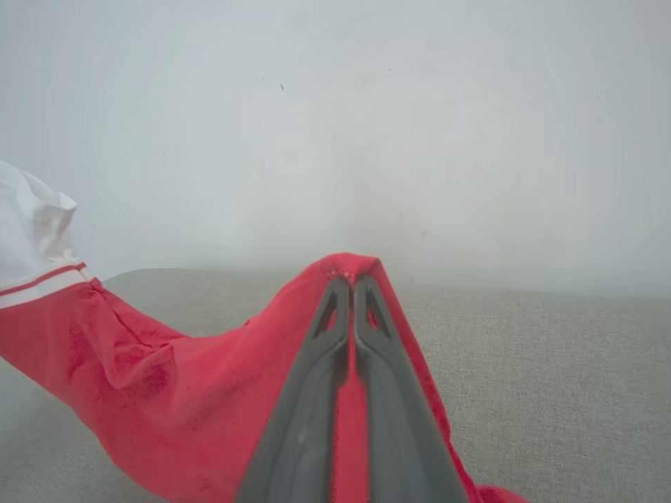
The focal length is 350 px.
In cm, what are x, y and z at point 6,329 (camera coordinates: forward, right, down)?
(25.3, -23.7, 5.6)

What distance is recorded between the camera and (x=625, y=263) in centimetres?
43.4

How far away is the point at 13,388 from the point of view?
0.421 m

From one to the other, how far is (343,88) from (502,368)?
0.412 metres

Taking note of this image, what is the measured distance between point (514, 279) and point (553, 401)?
0.298 m

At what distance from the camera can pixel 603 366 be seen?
0.264 meters

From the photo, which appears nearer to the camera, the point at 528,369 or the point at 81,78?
the point at 528,369

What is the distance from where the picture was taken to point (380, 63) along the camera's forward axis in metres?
0.455

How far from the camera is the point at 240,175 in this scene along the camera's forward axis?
635 mm

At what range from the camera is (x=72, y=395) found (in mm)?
240

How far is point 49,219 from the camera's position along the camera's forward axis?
24.8 centimetres

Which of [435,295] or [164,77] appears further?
[164,77]

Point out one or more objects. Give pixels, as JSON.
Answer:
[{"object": "red cloth", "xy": [197, 391]}]

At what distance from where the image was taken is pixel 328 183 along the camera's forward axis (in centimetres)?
57.1

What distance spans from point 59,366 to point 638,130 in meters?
0.603

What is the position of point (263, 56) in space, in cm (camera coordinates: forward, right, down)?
(51.7, -10.2, -27.9)

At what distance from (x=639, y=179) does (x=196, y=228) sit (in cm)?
75.9

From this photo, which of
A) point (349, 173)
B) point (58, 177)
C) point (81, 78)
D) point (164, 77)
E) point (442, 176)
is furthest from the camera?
point (58, 177)
